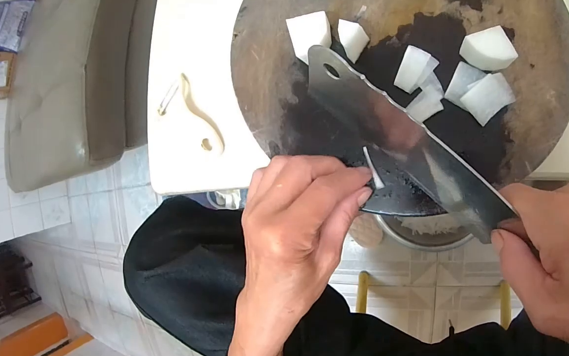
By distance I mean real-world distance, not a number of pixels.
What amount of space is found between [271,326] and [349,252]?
1.887 ft

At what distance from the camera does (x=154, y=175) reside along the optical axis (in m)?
0.379

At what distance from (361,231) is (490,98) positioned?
584 millimetres

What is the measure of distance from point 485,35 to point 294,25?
0.453 ft

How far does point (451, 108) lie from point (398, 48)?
6.3 centimetres

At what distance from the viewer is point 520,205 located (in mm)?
108

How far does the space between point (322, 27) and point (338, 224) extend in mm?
148

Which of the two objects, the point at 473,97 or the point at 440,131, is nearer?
the point at 473,97

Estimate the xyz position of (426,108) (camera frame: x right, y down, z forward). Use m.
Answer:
(0.099, -0.053, 0.197)

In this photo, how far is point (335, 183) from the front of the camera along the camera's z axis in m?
0.188

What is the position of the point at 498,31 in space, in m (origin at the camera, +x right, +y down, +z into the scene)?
(0.135, -0.107, 0.148)

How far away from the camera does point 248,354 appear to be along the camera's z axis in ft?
0.713

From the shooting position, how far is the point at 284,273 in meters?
0.182

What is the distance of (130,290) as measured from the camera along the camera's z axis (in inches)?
11.52

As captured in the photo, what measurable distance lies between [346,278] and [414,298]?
0.188 m

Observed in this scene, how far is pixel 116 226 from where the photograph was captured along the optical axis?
1.153 metres

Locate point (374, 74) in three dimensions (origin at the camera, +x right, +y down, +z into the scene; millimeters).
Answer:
(66, -82, 218)

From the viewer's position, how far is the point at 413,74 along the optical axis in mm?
200

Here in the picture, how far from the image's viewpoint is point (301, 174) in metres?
0.194
